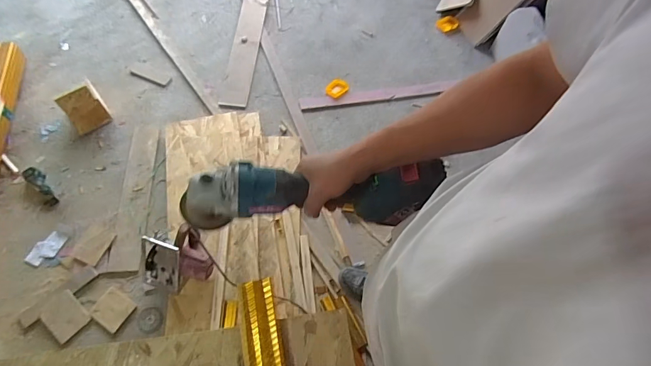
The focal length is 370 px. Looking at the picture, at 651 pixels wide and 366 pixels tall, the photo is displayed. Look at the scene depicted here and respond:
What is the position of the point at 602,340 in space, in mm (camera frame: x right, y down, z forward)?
(128, 73, 175)

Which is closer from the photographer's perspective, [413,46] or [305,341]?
[305,341]

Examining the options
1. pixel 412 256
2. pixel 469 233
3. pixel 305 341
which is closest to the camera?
pixel 469 233

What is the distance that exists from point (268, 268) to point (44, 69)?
4.970 feet

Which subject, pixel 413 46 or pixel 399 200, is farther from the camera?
pixel 413 46

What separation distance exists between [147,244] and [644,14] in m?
1.287

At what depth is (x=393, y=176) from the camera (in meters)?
0.513

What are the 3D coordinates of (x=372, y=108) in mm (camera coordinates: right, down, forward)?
(217, -344, 1747)

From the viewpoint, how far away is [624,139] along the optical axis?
7.36 inches

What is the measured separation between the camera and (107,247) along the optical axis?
136.7 centimetres

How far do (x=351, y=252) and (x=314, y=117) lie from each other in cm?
65.7

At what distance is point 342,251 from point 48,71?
5.440 ft

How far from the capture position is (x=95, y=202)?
1450mm

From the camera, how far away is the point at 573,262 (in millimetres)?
196

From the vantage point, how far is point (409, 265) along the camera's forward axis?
0.321m

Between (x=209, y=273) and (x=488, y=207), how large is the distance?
44.59 inches

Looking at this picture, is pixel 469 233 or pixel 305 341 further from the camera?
pixel 305 341

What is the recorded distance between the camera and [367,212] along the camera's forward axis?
557mm

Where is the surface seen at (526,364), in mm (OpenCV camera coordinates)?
(111, 101, 208)

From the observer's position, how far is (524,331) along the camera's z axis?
0.702 feet

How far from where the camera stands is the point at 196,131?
62.70 inches

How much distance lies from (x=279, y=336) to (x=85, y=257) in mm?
1178

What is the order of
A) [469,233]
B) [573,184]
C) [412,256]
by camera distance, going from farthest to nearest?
[412,256] > [469,233] > [573,184]
